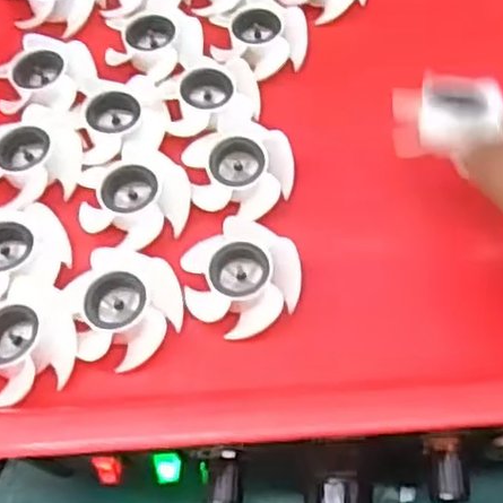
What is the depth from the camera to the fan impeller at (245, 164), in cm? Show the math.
Edges: (180, 160), (294, 160)
True span across the line of sight ≈ 4.7 cm
Span in the image = 294 - 180 = 114 px
Focal length ≈ 760 px
Distance = focal length × true span / span in the image = 760 × 4.7 / 114 = 31.3 cm
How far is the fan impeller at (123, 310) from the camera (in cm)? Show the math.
Edges: (120, 247), (120, 373)
True span across the line of sight ≈ 4.8 cm
Span in the image = 373 - 247 = 126 px
Distance = focal length × true span / span in the image = 760 × 4.8 / 126 = 29.0 cm
